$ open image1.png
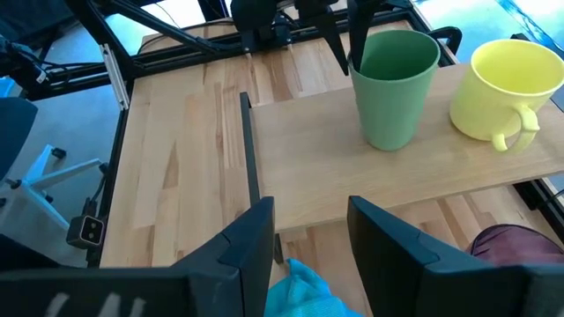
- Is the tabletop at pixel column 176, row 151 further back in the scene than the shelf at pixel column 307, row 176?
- Yes
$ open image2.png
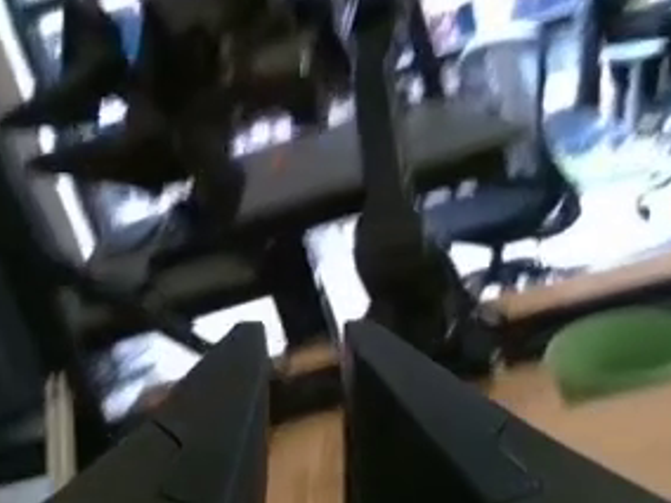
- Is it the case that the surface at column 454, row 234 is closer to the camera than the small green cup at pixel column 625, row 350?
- No
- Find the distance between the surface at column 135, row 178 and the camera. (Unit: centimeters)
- 43 centimetres
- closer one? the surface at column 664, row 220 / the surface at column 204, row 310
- The surface at column 204, row 310
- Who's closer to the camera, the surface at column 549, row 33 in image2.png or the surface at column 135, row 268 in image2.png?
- The surface at column 135, row 268 in image2.png
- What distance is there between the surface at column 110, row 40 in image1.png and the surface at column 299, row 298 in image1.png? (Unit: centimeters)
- 70 centimetres
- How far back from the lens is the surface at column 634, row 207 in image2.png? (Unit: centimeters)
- 358 centimetres
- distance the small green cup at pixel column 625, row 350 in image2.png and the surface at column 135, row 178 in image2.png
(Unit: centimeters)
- 34 centimetres
